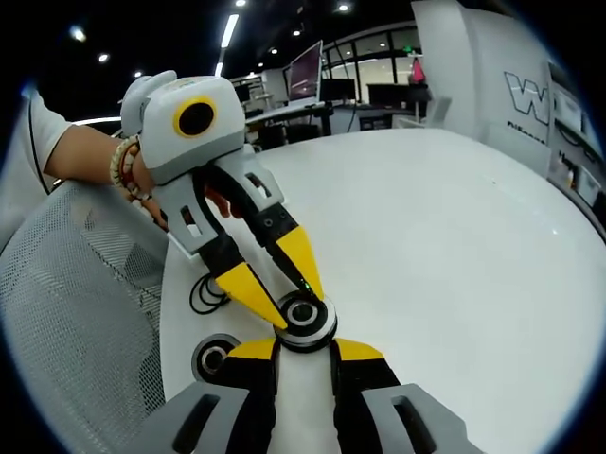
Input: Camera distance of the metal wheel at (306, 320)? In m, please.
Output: 0.117 m.
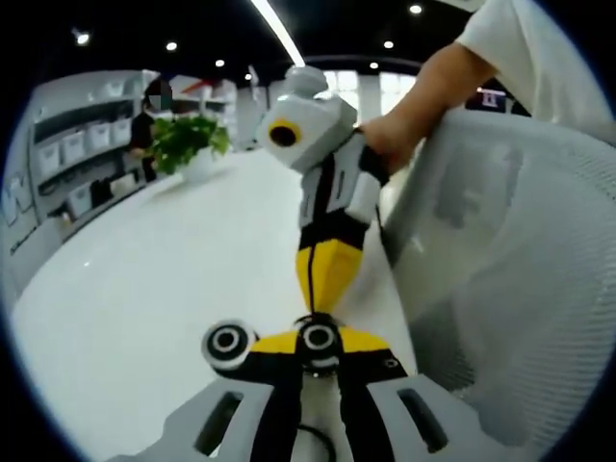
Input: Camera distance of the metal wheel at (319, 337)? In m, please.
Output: 0.122 m.
